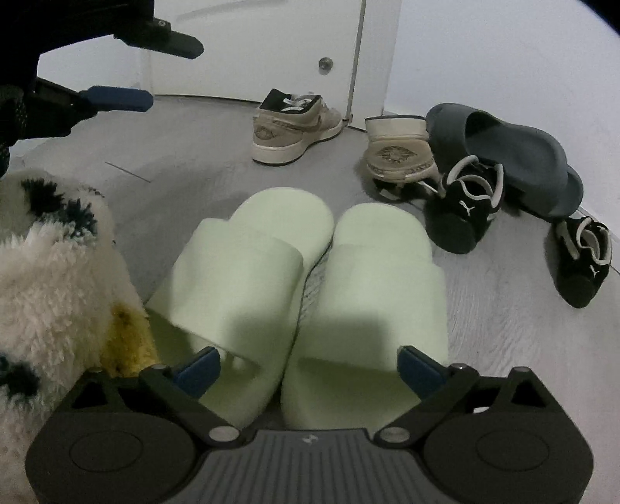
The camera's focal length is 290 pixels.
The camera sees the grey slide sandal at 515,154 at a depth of 0.312 meters.
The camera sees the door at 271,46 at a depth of 0.510 meters.
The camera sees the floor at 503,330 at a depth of 0.236 meters.
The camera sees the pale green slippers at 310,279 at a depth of 0.244 meters.
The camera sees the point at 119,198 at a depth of 0.337 meters.
